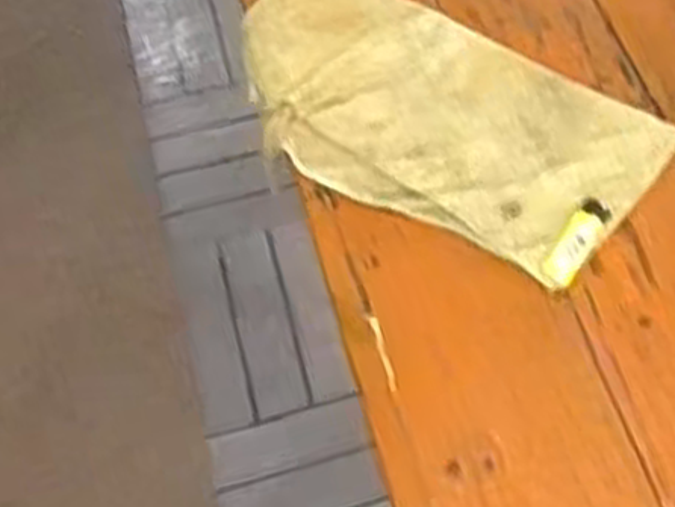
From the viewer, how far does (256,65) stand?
1.075m

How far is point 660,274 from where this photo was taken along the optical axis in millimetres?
900

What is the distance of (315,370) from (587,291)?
90.0 centimetres

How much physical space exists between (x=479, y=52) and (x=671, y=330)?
12.37 inches

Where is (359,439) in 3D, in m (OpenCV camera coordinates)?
(0.033, 0.258, 1.684)

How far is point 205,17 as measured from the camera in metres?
2.094

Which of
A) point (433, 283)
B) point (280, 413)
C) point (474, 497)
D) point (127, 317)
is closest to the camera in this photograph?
point (474, 497)

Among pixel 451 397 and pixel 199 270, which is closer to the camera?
pixel 451 397

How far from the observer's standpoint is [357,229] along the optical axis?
0.951 metres

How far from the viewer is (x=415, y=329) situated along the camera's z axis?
898 mm

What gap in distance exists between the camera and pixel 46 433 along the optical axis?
1.804m

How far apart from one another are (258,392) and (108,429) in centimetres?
22.2

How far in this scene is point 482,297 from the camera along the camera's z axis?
35.61 inches

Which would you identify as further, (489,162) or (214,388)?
(214,388)

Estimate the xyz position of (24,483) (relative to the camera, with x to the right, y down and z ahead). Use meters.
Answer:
(-0.435, 0.320, 1.769)

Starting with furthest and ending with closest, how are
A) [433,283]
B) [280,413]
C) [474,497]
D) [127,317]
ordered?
[127,317] → [280,413] → [433,283] → [474,497]

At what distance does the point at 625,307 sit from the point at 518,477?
0.520 ft

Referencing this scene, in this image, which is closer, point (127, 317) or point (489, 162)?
point (489, 162)

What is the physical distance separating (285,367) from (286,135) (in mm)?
805

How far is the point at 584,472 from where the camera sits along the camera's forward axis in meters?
0.821

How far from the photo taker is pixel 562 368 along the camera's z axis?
86.4 cm

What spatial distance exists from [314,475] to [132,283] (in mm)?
486

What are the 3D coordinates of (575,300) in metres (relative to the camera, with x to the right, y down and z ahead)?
(0.181, 0.036, 0.891)
